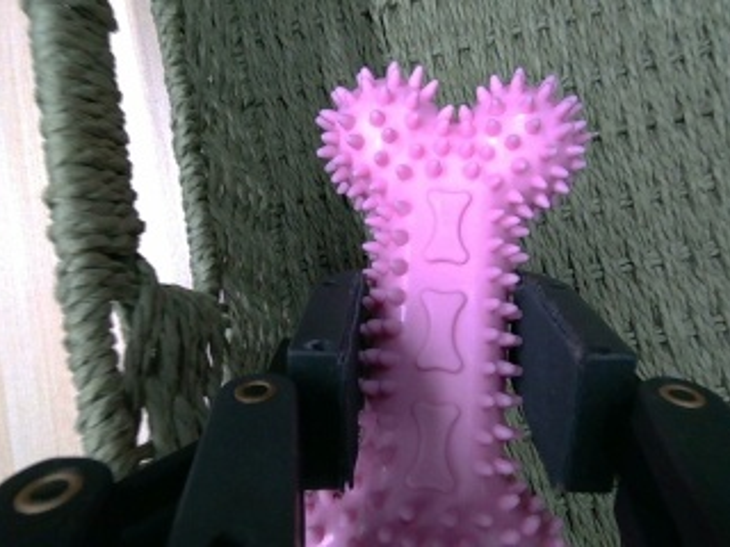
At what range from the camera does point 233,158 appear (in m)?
0.167

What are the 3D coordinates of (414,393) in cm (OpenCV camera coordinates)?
(0.8, 1.9, 7.7)

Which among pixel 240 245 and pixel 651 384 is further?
pixel 240 245

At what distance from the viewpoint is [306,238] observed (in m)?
0.195

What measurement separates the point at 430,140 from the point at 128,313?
5.9 centimetres

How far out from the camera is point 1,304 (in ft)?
0.720

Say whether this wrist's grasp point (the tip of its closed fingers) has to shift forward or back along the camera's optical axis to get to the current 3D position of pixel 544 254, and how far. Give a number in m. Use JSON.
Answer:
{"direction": "forward", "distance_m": 0.070}

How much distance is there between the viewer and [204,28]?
16.1 cm

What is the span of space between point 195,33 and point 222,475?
0.461 feet

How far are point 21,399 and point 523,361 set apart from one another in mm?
218

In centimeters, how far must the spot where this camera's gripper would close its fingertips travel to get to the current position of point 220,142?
8.7

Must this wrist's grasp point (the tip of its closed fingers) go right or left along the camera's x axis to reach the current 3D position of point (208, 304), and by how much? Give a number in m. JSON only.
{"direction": "left", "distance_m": 0.044}

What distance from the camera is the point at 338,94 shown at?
3.55 inches

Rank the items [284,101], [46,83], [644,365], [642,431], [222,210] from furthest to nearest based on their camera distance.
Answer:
[284,101], [644,365], [222,210], [46,83], [642,431]

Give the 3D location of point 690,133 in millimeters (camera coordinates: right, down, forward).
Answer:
(120, -52, 177)

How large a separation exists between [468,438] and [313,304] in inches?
1.29

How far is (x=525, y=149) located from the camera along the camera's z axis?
3.30 inches

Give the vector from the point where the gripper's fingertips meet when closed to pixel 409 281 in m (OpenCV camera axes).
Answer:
(-0.007, -0.005, -0.031)

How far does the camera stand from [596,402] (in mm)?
67

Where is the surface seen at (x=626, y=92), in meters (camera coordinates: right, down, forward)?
(0.099, -0.069, 0.182)

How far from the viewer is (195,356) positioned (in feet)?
0.286

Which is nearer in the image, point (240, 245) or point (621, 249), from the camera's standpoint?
point (240, 245)

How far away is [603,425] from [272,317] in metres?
0.120

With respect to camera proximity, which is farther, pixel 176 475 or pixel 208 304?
pixel 208 304

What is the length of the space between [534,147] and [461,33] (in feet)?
0.435

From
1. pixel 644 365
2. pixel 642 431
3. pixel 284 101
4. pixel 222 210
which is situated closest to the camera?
pixel 642 431

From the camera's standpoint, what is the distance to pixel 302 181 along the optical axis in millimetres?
198
